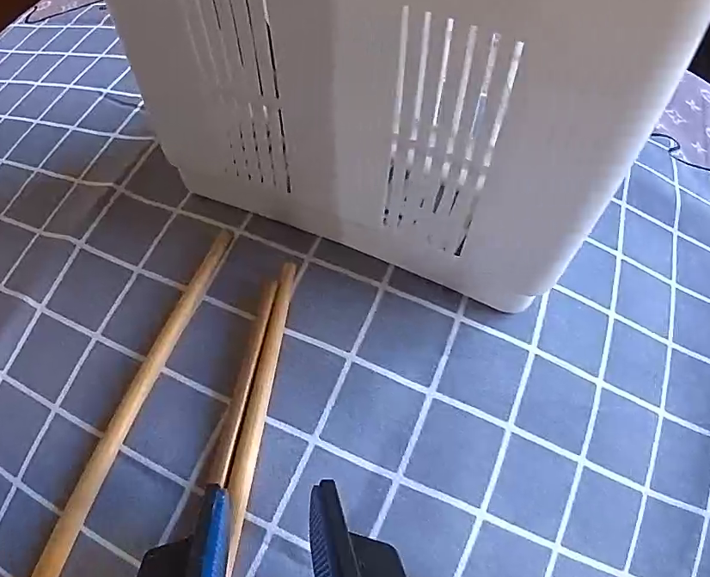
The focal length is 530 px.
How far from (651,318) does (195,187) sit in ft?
0.562

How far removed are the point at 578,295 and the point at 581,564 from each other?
89mm

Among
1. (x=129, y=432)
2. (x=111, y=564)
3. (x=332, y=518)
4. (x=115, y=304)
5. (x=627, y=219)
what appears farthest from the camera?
(x=627, y=219)

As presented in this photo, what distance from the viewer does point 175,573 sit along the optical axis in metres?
0.079

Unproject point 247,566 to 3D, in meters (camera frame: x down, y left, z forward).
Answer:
(0.074, 0.027, 0.125)

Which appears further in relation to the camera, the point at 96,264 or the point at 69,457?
the point at 96,264

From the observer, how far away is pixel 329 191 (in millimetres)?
154

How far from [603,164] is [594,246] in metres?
0.093

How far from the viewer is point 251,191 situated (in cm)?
17.1

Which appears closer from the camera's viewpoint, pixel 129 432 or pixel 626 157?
pixel 626 157

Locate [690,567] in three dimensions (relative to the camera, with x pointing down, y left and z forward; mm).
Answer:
(80, -113, 127)

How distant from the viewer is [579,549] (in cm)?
13.1

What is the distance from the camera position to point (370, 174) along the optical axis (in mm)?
139

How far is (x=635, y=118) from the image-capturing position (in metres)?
0.090

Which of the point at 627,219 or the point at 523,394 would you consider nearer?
the point at 523,394

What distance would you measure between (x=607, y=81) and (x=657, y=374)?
115mm

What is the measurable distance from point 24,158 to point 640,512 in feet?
0.914

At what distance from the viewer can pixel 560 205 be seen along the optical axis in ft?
0.387

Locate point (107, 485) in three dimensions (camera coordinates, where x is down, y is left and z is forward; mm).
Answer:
(56, 71, 133)

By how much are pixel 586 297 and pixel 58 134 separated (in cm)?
22.9

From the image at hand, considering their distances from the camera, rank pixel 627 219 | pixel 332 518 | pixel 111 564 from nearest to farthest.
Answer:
pixel 332 518 < pixel 111 564 < pixel 627 219

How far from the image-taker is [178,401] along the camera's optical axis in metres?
0.148

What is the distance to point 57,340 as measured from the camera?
0.156 meters
